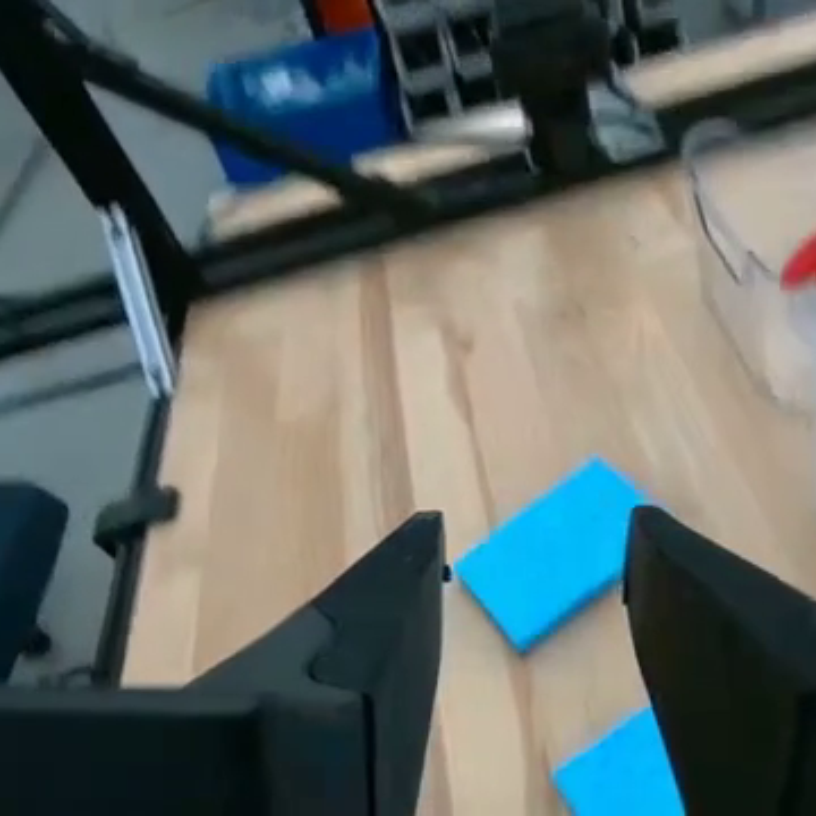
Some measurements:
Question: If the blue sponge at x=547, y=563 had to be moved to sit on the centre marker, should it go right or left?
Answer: Left.

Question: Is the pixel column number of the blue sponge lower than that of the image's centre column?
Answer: No.

